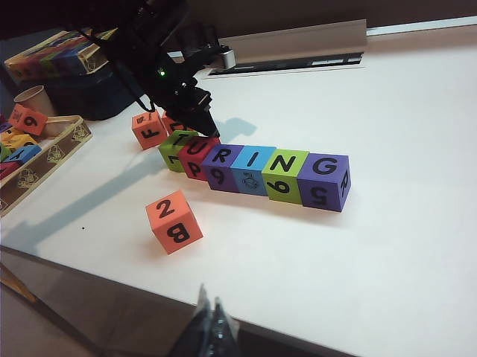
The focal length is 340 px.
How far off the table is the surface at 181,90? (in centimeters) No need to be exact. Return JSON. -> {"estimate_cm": 14}
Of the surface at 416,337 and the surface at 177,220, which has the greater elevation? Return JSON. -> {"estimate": "surface at 177,220"}
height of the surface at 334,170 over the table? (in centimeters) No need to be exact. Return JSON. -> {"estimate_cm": 5}
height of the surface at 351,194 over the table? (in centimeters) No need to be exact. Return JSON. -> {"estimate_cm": 0}
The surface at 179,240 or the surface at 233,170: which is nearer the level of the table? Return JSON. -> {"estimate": "surface at 179,240"}
